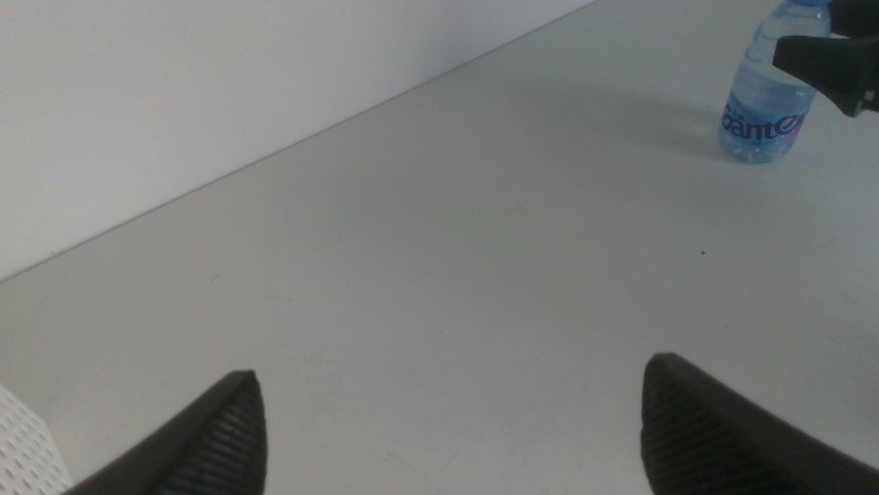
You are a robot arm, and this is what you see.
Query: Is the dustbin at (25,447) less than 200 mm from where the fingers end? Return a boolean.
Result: false
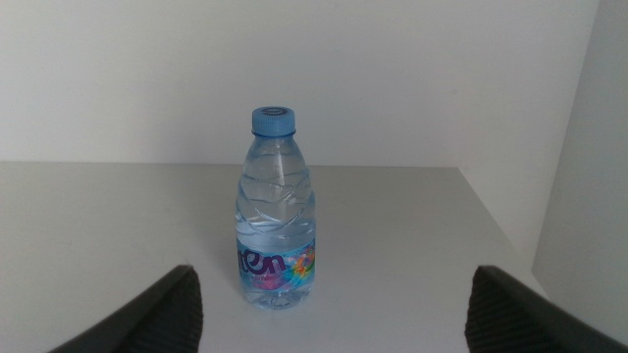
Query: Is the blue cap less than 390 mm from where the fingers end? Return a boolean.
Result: true
